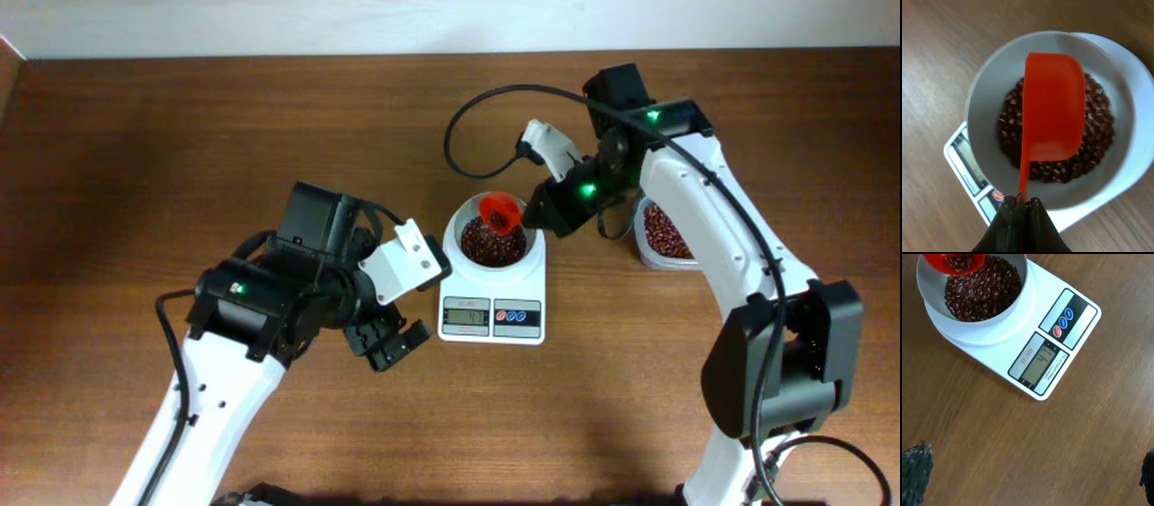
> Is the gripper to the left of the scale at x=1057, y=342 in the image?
yes
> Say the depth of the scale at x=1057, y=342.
Close to 30.3 centimeters.
